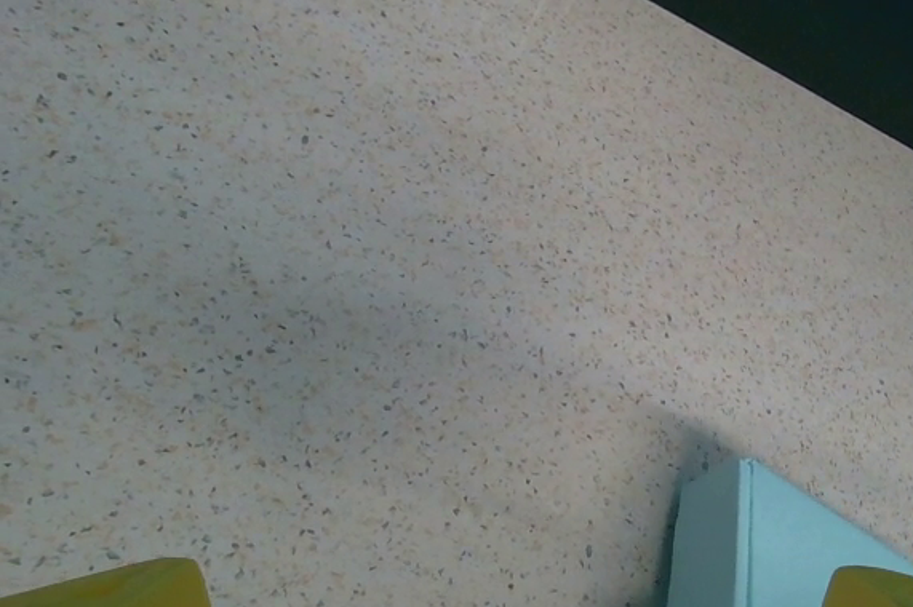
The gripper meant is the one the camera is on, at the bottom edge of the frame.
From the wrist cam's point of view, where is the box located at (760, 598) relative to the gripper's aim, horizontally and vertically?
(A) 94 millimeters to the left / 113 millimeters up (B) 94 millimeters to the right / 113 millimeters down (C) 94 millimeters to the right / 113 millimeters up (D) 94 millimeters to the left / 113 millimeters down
B
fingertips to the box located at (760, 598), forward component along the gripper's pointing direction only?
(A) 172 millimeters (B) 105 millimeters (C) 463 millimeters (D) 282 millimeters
B
